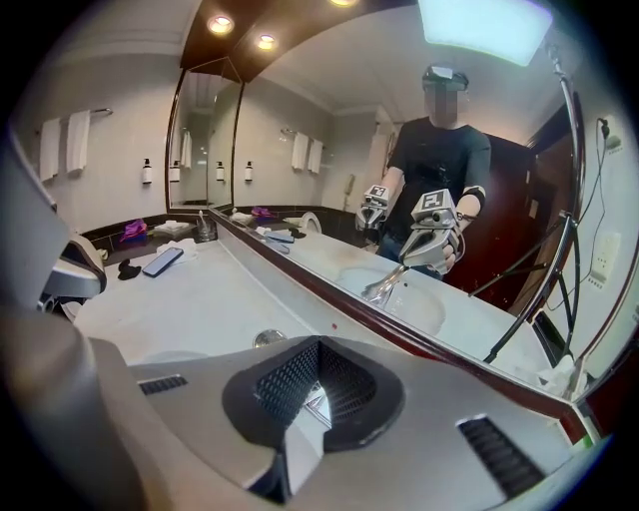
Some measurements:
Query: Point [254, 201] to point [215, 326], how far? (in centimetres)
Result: 126.0 cm
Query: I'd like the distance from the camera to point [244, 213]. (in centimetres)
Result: 123.1 cm
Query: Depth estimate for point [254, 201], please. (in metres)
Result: 1.253 m
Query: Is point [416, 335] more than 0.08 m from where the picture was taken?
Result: Yes
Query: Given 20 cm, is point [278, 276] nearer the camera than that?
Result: No
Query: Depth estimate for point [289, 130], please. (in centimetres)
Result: 114.7 cm
